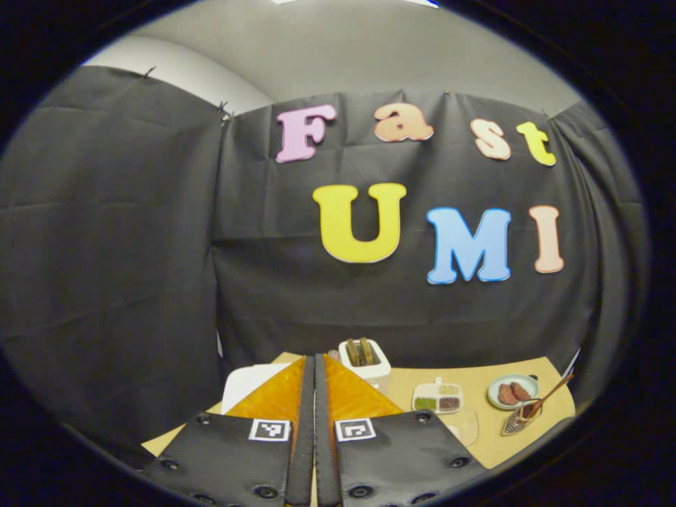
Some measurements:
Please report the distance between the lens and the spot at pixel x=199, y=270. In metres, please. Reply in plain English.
From the lens, the spot at pixel x=199, y=270 is about 0.918 m away.
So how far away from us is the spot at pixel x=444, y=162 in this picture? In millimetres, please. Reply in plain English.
The spot at pixel x=444, y=162 appears at a camera distance of 783 mm.
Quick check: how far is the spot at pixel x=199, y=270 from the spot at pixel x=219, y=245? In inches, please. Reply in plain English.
From the spot at pixel x=199, y=270 to the spot at pixel x=219, y=245 it is 7.1 in.
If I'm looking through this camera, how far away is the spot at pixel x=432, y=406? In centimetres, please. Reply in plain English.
In this image, the depth of the spot at pixel x=432, y=406 is roughly 47.6 cm.
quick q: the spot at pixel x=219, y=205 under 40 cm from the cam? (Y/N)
N
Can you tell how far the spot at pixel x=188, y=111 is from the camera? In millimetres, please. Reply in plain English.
The z-distance from the camera to the spot at pixel x=188, y=111 is 780 mm.
